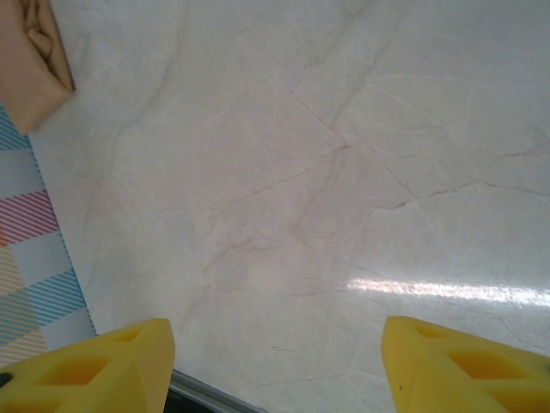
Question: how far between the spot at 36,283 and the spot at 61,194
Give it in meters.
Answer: 0.207

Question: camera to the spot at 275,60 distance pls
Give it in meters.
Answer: 0.250

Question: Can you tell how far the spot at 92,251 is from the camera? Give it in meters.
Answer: 0.577

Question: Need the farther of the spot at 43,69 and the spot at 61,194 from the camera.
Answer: spot at 61,194

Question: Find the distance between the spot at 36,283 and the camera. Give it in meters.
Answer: 0.662

